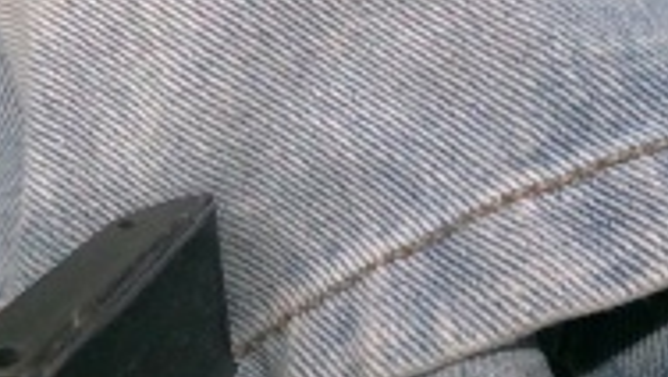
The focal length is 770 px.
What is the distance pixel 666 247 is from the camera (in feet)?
0.25

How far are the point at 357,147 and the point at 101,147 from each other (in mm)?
32

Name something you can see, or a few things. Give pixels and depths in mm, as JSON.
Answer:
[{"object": "denim", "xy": [431, 65], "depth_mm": 87}]

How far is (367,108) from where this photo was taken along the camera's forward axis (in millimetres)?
89

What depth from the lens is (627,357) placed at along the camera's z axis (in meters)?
0.08

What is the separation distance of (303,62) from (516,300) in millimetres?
37

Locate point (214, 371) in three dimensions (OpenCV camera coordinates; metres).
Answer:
(-0.013, 0.021, 0.092)

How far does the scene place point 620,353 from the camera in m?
0.08

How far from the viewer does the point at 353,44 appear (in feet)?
0.30

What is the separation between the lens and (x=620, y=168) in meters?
0.08

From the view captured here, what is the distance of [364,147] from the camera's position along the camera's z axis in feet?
0.29

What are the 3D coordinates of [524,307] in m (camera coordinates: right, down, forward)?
(0.020, 0.013, 0.080)

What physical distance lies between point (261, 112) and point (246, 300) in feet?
0.07

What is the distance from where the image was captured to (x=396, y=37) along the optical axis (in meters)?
0.09

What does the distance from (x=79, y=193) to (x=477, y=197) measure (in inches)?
1.92
